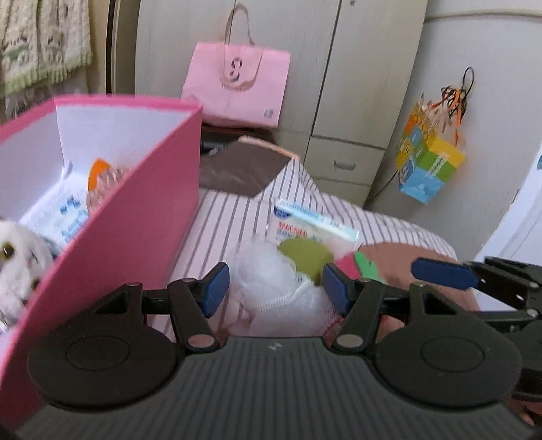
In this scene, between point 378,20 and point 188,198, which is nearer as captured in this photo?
point 188,198

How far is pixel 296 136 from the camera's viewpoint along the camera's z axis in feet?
3.156

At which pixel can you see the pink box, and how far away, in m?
(136, 217), 0.122 m

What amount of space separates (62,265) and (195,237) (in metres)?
0.171

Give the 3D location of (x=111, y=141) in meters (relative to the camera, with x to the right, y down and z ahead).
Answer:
(-0.176, -0.073, 0.226)

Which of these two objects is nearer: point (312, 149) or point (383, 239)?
point (383, 239)

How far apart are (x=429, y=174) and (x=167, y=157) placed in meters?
0.655

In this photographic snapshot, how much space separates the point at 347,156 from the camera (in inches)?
40.66

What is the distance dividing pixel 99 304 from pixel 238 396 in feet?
0.212

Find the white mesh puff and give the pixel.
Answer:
[271,288]

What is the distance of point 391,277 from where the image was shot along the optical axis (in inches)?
9.32

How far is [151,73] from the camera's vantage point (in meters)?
0.755

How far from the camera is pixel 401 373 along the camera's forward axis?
44 mm

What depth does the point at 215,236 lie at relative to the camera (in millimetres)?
239

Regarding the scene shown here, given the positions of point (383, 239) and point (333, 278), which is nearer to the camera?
point (333, 278)

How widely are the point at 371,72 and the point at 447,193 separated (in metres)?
0.529

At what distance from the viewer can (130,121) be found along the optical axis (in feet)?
0.698

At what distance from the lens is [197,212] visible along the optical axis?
0.261 m

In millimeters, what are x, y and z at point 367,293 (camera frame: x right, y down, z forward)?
(36, 32, 87)
